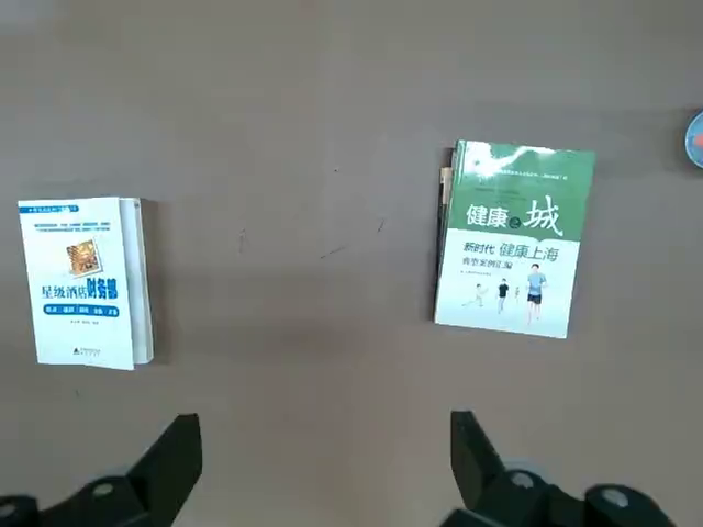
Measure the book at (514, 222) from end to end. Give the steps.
Actual span ≈ 23.9 cm
Endpoints: (501, 331), (523, 147)
Apparent span = √((523 - 501)² + (331 - 147)²) = 185 px
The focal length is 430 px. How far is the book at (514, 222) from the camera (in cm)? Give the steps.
Distance from the camera = focal length × actual span / apparent span = 430 × 23.9 / 185 = 55.6 cm
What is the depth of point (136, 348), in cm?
61.2
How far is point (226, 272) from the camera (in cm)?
61.2
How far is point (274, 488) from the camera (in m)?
0.646
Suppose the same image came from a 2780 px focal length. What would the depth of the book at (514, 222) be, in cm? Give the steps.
Distance from the camera = focal length × actual span / apparent span = 2780 × 23.9 / 185 = 359.1 cm
